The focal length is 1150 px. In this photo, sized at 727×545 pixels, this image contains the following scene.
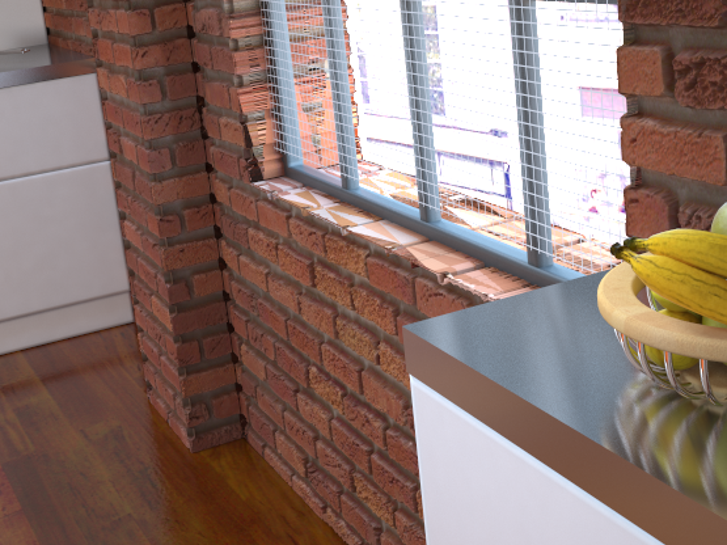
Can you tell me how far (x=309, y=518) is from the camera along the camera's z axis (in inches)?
97.2

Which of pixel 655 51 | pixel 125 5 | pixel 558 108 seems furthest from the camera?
pixel 558 108

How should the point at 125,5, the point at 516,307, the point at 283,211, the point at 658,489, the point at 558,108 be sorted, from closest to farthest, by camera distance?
the point at 658,489 → the point at 516,307 → the point at 283,211 → the point at 125,5 → the point at 558,108

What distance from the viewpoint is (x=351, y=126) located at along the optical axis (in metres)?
2.02

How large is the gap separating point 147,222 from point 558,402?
198 centimetres

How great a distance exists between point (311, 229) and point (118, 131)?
910 mm

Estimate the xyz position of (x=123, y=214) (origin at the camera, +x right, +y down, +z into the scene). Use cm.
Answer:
(-62, -15, 296)

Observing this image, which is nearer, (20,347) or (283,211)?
(283,211)

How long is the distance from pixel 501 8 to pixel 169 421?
14.2ft

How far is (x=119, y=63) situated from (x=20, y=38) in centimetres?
157

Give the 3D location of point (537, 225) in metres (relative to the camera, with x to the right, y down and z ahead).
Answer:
(0.23, -0.06, 1.55)

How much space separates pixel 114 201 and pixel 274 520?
1.46 metres

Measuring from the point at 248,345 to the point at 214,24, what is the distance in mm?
762

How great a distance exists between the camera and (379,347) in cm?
199

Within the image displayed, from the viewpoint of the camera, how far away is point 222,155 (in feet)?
8.30

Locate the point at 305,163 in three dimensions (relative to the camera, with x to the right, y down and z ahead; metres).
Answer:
(-0.12, -0.23, 2.44)

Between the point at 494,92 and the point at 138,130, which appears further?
the point at 494,92

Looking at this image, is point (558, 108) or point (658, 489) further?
point (558, 108)

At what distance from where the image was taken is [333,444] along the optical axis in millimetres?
2332

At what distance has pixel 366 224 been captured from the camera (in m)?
2.01

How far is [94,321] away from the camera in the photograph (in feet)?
12.0

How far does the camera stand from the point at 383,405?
2.03 metres

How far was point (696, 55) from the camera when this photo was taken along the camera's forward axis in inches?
44.3
